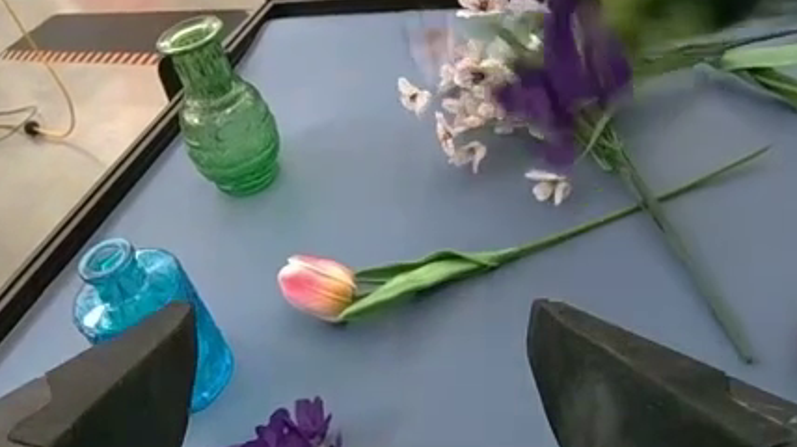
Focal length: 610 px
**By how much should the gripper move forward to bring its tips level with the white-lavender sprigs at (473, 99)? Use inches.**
Looks like 13.4 in.

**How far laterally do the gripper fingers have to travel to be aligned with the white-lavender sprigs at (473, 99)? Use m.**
Looks like 0.106 m right.

